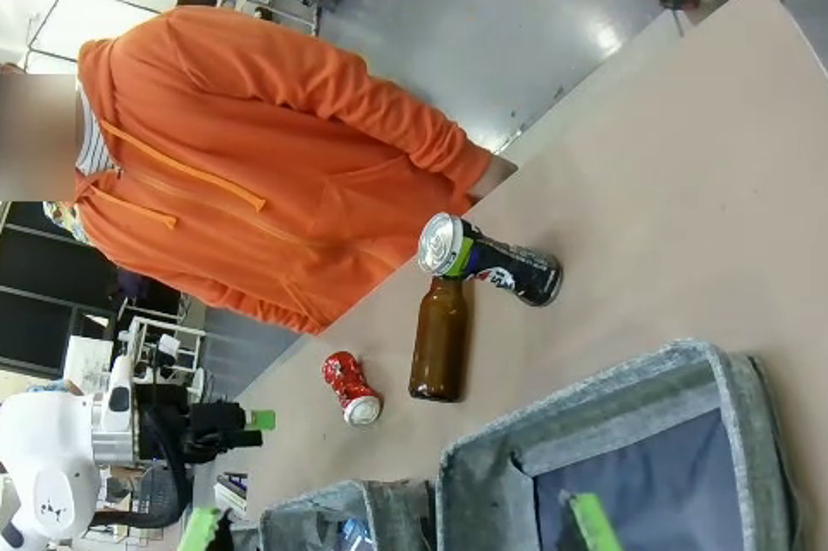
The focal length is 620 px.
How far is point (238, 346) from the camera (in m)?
5.162
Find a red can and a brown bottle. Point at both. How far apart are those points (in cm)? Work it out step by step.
Red can: at (343, 374), depth ≈ 86.0 cm
Brown bottle: at (439, 357), depth ≈ 66.6 cm
Gap across the image ≈ 12.1 cm
Depth gap = 86.0 - 66.6 = 19.4 cm
Straight-line distance = √(gap across the image² + depth gap²) = √(12.1² + 19.4²) = 22.9 cm
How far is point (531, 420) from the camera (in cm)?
47.6
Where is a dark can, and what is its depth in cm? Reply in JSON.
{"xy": [455, 250], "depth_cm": 51.8}
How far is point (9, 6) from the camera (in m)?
4.349
